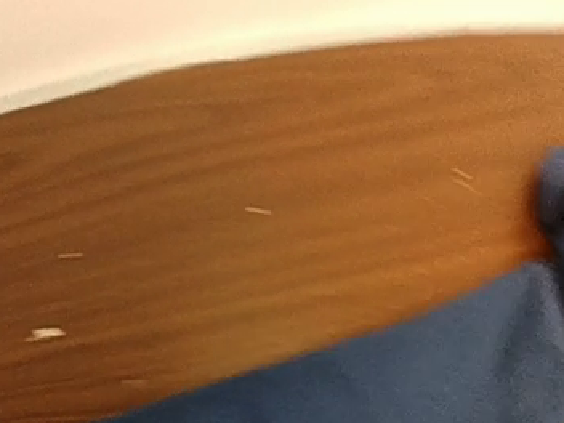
Find which of point (148, 247) and point (294, 414) lies farther from the camera. -> Point (148, 247).
Find which of point (87, 334) and point (122, 135) lies farther from the camera. -> Point (122, 135).
Find which of point (263, 42) and point (100, 292) lies farther from the camera. -> Point (263, 42).
Report the depth value at point (71, 71). A rough figure will do. -> About 371 millimeters.
What is the true 3D distance from point (100, 292) to point (122, 135)? A rough figure will do. -> About 114 millimeters.
I need the actual distance from point (263, 42) to point (294, 414), not the on-screen one. A rough figure will do. -> About 284 millimeters.
Q: distance between point (148, 247) and point (71, 71)? A rough figure will do. -> About 167 millimeters.
